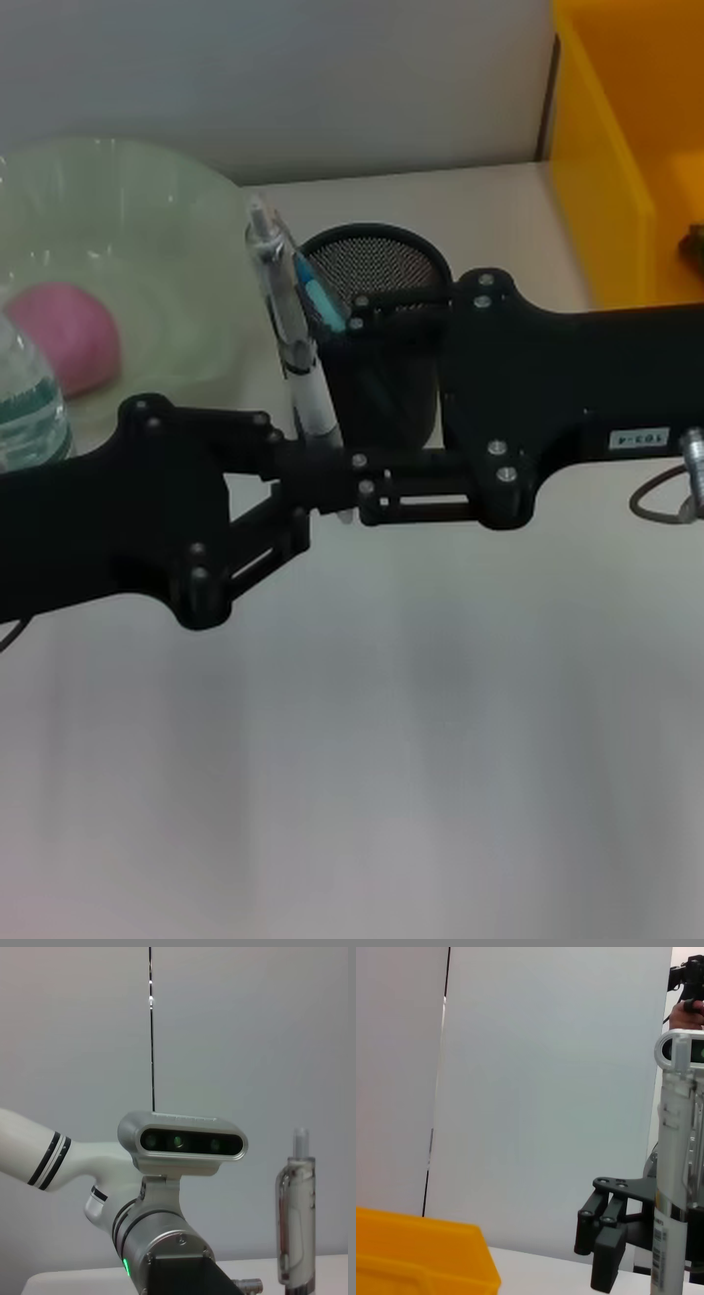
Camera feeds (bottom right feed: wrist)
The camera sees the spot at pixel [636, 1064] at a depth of 770 millimeters.
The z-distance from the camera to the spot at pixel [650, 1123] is 770 millimeters.
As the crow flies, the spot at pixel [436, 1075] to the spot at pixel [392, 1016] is 168 millimeters.
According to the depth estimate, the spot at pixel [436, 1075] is 774 millimeters from the camera.
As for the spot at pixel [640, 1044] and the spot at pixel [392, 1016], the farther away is the spot at pixel [640, 1044].
